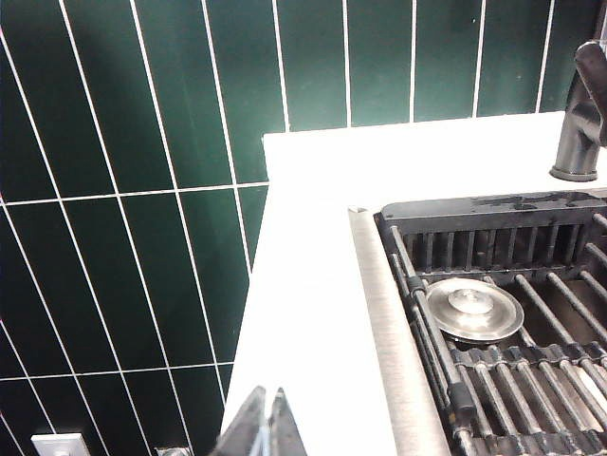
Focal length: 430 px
Okay, how far behind pixel column 450, row 335 does pixel column 506, row 67 sit?
[1] 15 cm [2] 6 cm [3] 9 cm [4] 25 cm
Answer: [1]
Pixel column 56, row 115 is how far from the camera?
[1] 26 cm [2] 7 cm [3] 13 cm [4] 52 cm
Answer: [4]
Where along the depth axis is pixel column 55, row 229, counting from the camera?
[1] 59 cm [2] 96 cm
Answer: [1]
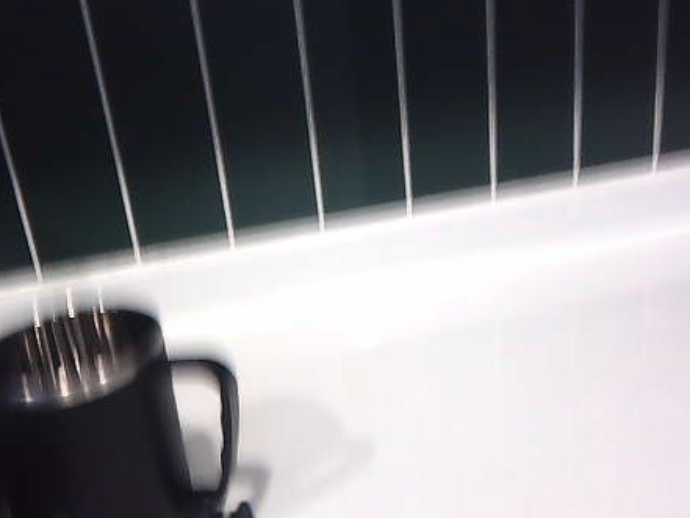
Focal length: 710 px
Okay, how far behind pixel column 625, row 398 does pixel column 639, row 136 sit?
[1] 20 cm [2] 14 cm [3] 44 cm [4] 30 cm
Answer: [1]
Pixel column 196, row 443 is how far from the camera?
[1] 26 cm [2] 42 cm
Answer: [2]
Where along the depth axis is pixel column 58, row 503, counting from the camera?
[1] 88 cm [2] 30 cm [3] 51 cm [4] 150 cm
Answer: [2]
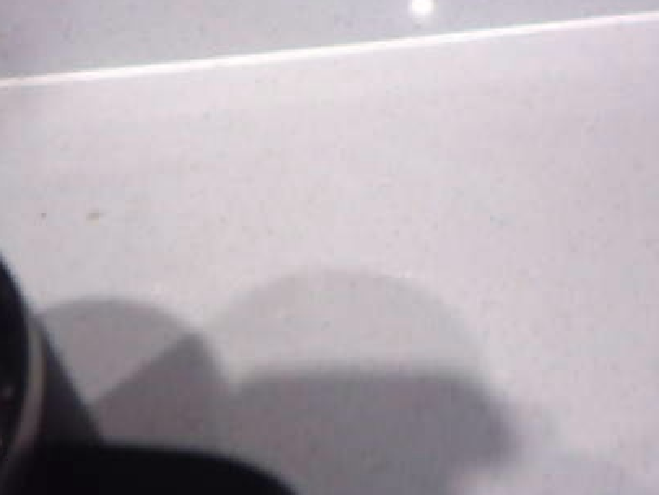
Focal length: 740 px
Pixel column 264, row 176 is how far from the camera?
[1] 44 cm [2] 114 cm [3] 71 cm [4] 28 cm
Answer: [4]
Where along the depth axis is pixel column 38, row 13, counting from the camera?
[1] 6 cm [2] 18 cm [3] 29 cm [4] 11 cm
Answer: [3]
